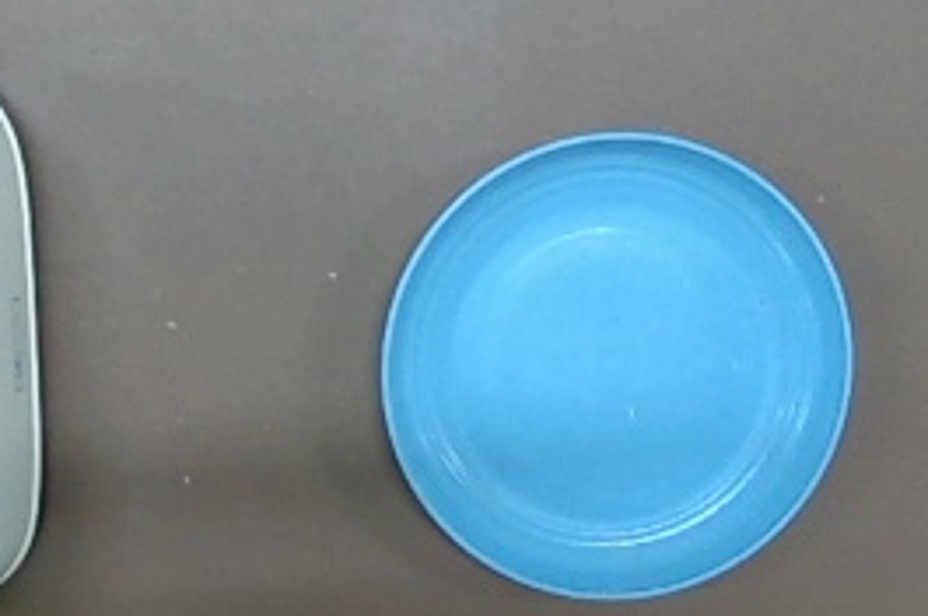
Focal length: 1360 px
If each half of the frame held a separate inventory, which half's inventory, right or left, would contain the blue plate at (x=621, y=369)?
right

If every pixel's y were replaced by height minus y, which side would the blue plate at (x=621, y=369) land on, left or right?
right

